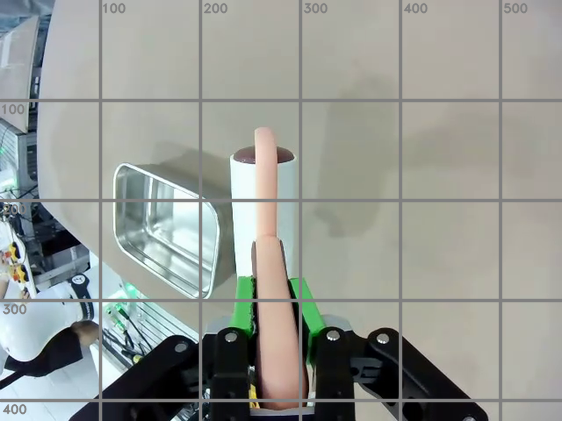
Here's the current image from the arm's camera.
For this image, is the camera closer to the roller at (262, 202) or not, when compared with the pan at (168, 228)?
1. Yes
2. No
1. Yes
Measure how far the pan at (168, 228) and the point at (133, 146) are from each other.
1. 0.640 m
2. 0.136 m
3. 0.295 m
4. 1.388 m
2. 0.136 m
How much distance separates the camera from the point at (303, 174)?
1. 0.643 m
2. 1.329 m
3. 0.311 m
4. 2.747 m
3. 0.311 m
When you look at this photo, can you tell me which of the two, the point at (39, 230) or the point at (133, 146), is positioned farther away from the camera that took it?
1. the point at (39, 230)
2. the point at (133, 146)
1. the point at (39, 230)
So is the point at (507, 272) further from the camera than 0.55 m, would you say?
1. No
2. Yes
1. No
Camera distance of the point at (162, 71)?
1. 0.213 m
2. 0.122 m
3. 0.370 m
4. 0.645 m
3. 0.370 m
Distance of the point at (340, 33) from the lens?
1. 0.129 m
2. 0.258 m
2. 0.258 m
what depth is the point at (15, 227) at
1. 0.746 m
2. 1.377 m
2. 1.377 m
